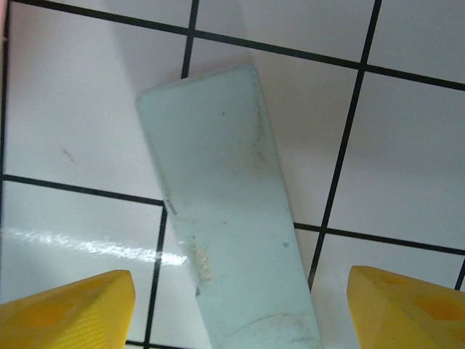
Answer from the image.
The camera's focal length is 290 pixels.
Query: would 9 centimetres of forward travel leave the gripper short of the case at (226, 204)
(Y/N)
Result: N.
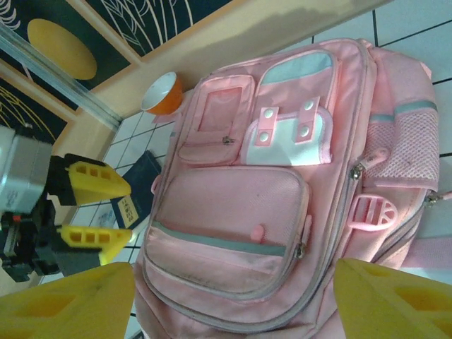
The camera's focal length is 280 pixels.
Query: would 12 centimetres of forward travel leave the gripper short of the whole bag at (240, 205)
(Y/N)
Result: Y.
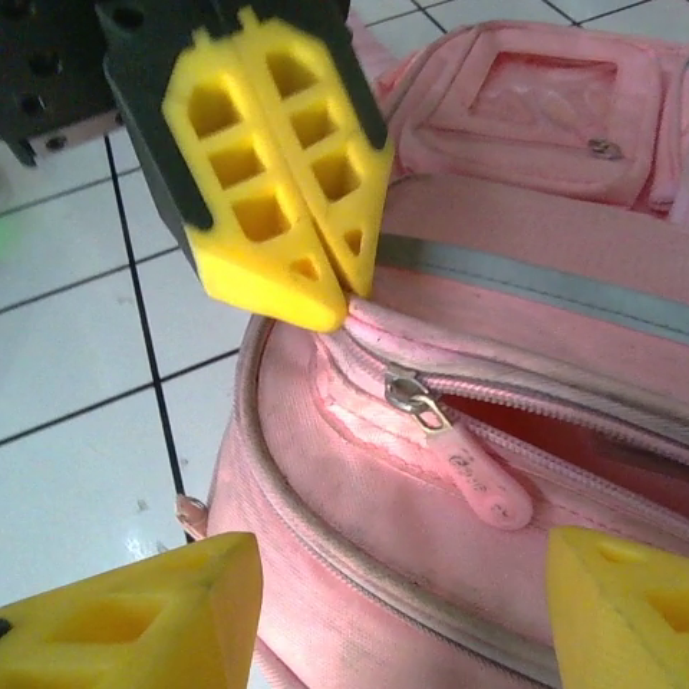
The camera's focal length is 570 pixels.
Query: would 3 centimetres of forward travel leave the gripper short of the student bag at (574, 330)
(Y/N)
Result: Y.
